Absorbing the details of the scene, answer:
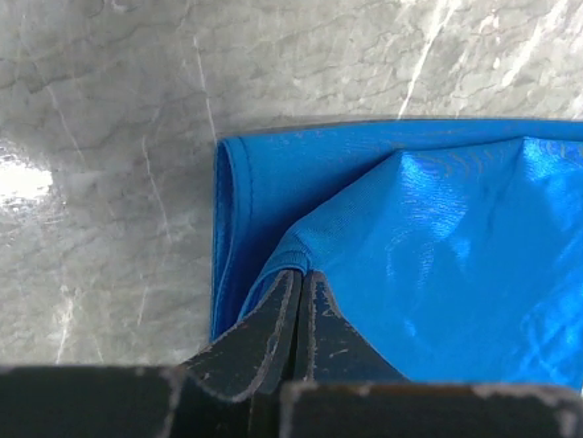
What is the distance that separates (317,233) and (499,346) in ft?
0.520

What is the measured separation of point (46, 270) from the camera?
174 millimetres

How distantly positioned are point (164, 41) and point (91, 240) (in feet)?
0.225

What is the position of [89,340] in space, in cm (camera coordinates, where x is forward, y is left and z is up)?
(19.2, 7.3, -4.4)

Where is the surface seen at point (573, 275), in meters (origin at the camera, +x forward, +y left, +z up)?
(0.278, -0.157, -0.032)

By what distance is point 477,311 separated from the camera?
0.263 metres

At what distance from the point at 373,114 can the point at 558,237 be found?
13.6cm

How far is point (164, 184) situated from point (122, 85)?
0.035m

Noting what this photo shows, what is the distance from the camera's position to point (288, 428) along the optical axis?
0.105 feet

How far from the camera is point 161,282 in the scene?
7.56 inches

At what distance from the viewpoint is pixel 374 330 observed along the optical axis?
0.237 meters

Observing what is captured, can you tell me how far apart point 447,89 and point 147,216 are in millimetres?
123

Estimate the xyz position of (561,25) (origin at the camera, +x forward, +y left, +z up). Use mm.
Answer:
(206, -112, 80)

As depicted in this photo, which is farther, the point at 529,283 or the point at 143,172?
the point at 529,283

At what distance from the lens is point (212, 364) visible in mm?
81

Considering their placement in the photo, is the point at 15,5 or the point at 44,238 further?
the point at 44,238

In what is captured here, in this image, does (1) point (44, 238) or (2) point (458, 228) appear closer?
(1) point (44, 238)

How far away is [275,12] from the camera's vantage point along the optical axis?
6.44 inches

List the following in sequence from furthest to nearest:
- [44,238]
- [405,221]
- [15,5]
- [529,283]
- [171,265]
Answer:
[529,283] → [405,221] → [171,265] → [44,238] → [15,5]

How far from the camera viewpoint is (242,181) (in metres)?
0.177

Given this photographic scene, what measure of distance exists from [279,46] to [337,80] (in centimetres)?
2.5

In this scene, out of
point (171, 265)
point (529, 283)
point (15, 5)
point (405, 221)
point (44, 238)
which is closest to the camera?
point (15, 5)

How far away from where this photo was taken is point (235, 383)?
7.1 centimetres
